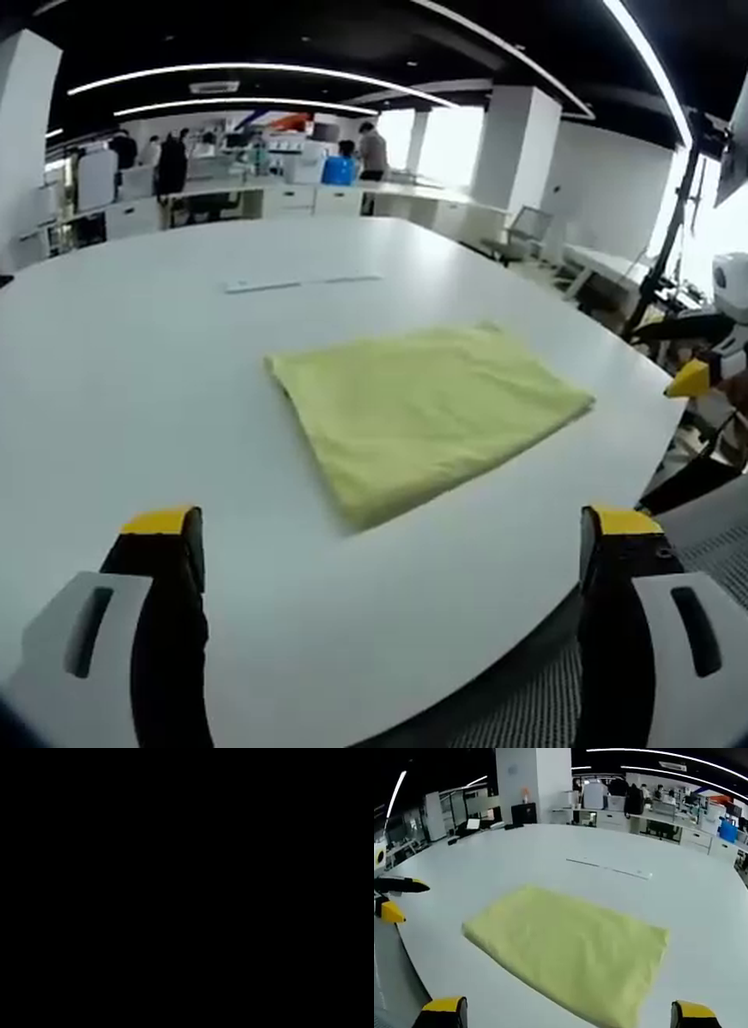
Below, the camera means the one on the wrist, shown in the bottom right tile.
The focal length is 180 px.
**Question:** With the garment located at (572, 951) as zero, what's the depth of the strips located at (611, 868)?
**Answer:** 281 mm

**Question:** Can you tell me which is farther away, pixel (553, 874) or pixel (513, 865)?
**Answer:** pixel (513, 865)

**Question:** Distance from camera: which is greater, pixel (528, 769) or pixel (538, 867)?
**Answer:** pixel (528, 769)

**Question:** what depth is pixel (426, 899) at
**Answer:** 498 mm

**Question:** Compared with pixel (612, 811), is pixel (672, 786) farther from the camera? Answer yes or no.
**Answer:** yes

